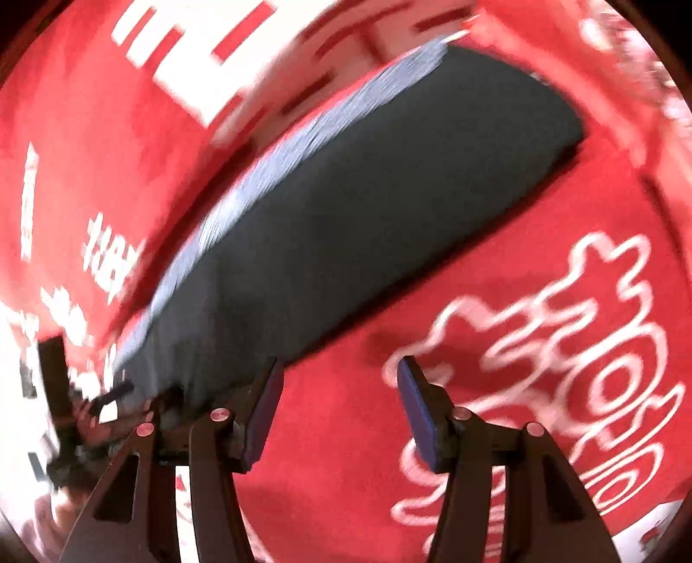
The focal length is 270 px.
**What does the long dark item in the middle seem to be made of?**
Soft fabric

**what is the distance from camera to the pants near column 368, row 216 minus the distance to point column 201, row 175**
-93 mm

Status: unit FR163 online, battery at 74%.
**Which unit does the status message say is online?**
The unit online is FR163.

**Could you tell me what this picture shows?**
A folded dark fabric item with a grey band along one edge lies on a red cloth with white designs, with black gripper fingers in the foreground.

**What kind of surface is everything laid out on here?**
A red patterned cloth

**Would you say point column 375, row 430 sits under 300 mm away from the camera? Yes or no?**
yes

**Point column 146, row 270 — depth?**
364 mm

